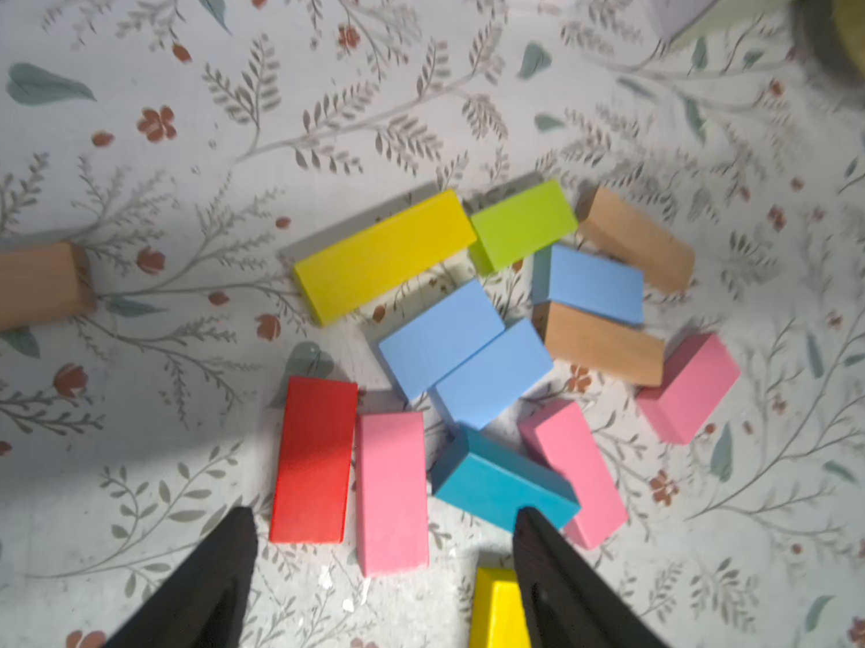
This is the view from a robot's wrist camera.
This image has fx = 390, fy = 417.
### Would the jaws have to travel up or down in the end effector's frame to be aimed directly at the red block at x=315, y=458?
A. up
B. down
B

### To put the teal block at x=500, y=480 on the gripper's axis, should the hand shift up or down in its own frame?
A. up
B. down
B

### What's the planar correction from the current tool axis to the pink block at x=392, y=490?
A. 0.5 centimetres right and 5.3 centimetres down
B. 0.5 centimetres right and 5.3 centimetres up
A

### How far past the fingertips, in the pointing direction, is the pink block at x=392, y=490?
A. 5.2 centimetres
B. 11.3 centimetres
A

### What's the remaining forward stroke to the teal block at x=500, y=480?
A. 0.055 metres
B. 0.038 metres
A

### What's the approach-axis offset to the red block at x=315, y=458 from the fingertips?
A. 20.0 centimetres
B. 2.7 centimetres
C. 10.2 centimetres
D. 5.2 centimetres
D

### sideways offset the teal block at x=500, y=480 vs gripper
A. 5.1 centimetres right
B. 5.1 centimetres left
A

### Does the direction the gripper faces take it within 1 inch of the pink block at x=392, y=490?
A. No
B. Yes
A

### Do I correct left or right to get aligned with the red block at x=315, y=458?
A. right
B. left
B

